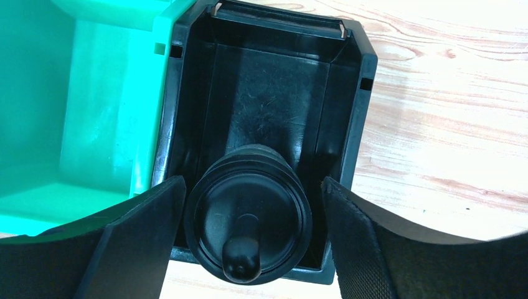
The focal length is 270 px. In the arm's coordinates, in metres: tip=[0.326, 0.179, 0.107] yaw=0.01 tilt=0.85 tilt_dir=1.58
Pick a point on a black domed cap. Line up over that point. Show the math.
Black domed cap: at (248, 215)
Where the gripper would land: (250, 182)
Offset right in the image ~ 0.000 m
Offset up in the image ~ -0.010 m
Image right, in the arm's axes = (cos(yaw), sin(yaw)) = (cos(0.01), sin(0.01)) = (1.000, 0.010)
Image up, in the arm's axes = (-sin(yaw), cos(yaw)) = (-0.010, 1.000)
Move = offset right * image right + offset up * image up = 0.000 * (1.000, 0.010) + (-0.010) * (-0.010, 1.000) = (0.000, -0.010) m
New position = tip + move = (0.326, 0.179) + (0.000, -0.010) = (0.326, 0.169) m
Length of the move = sqrt(0.000**2 + (-0.010)**2) = 0.010 m
Lined up before moving (within 0.02 m)? 0.010 < 0.02, so yes
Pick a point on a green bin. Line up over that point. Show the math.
Green bin: at (84, 48)
Where the gripper would land: (250, 182)
Offset right in the image ~ -0.145 m
Offset up in the image ~ 0.103 m
Image right, in the arm's axes = (cos(yaw), sin(yaw)) = (cos(0.01), sin(0.01)) = (1.000, 0.010)
Image up, in the arm's axes = (-sin(yaw), cos(yaw)) = (-0.010, 1.000)
Move = offset right * image right + offset up * image up = -0.145 * (1.000, 0.010) + 0.103 * (-0.010, 1.000) = (-0.146, 0.102) m
New position = tip + move = (0.326, 0.179) + (-0.146, 0.102) = (0.180, 0.281) m
Length of the move = sqrt((-0.146)**2 + 0.102**2) = 0.178 m
Lined up before moving (within 0.02 m)? 0.178 >= 0.02, so no
